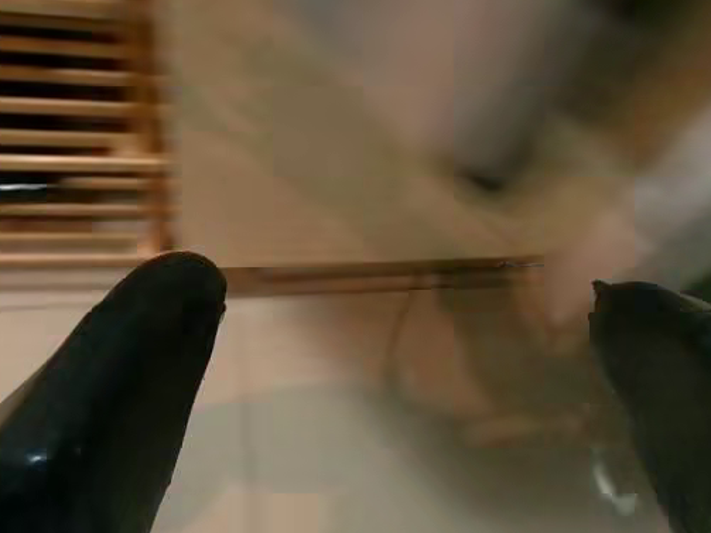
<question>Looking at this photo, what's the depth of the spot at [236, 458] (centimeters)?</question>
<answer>73.9 centimeters.</answer>
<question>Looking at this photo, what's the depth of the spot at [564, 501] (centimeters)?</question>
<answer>84.2 centimeters.</answer>
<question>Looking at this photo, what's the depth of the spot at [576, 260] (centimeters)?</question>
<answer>85.5 centimeters.</answer>
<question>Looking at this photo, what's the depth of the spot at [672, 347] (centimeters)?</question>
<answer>7.7 centimeters.</answer>
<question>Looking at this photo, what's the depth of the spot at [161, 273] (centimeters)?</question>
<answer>8.7 centimeters.</answer>
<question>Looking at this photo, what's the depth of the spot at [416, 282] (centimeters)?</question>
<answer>92.6 centimeters.</answer>
